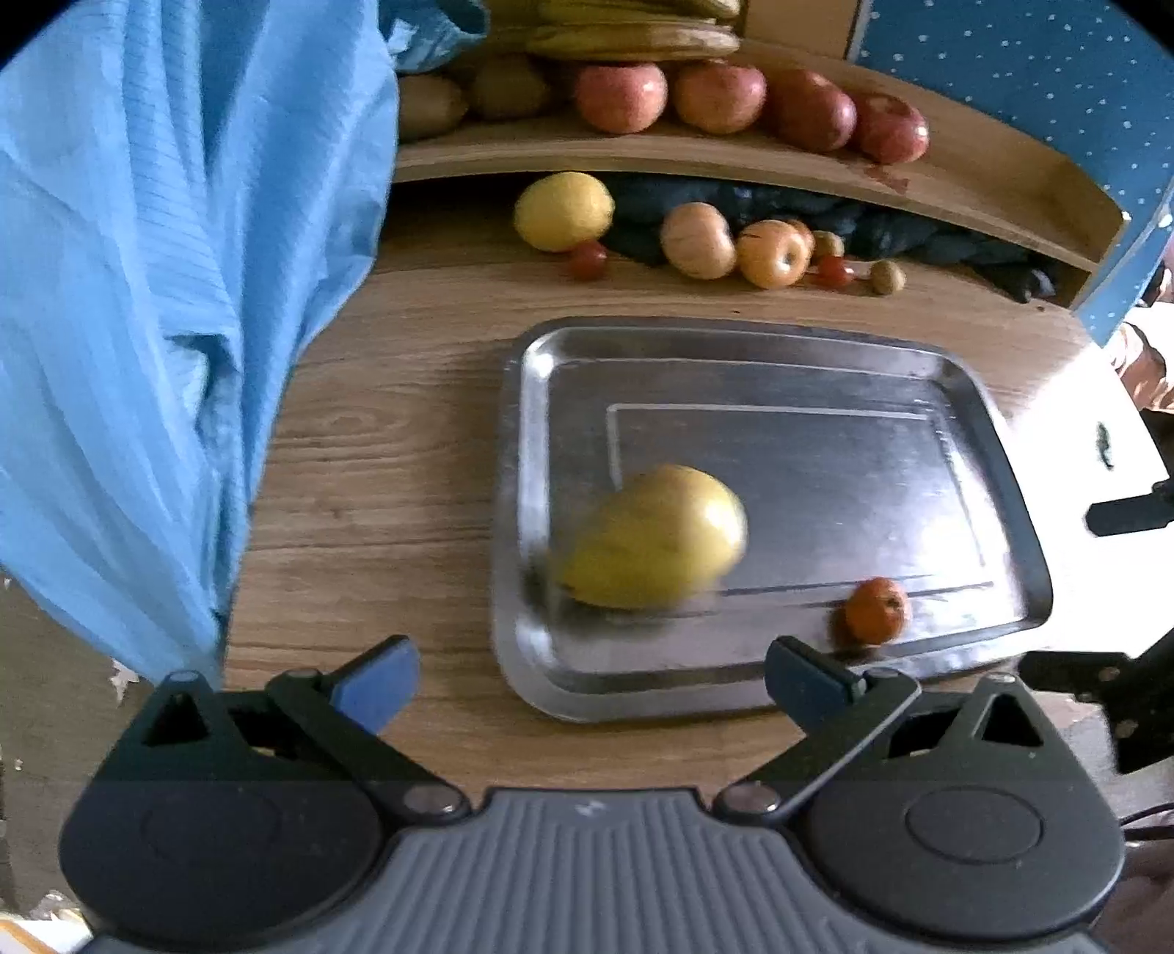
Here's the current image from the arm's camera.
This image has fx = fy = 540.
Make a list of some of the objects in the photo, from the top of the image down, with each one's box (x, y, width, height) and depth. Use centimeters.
wooden shelf: [395, 41, 733, 232], 34.8 cm
red apple: [672, 61, 95, 74], 28.0 cm
red apple: [574, 63, 94, 71], 26.8 cm
red apple: [770, 69, 86, 84], 28.6 cm
red apple: [853, 92, 76, 72], 28.9 cm
yellow lemon: [514, 172, 100, 80], 29.8 cm
orange apple: [736, 220, 75, 69], 30.1 cm
small red tomato: [567, 241, 41, 40], 31.1 cm
small red tomato: [815, 255, 39, 33], 32.6 cm
metal tray: [492, 318, 560, 403], 26.8 cm
yellow lemon: [558, 465, 189, 144], 18.6 cm
small orange fruit: [845, 578, 66, 67], 20.5 cm

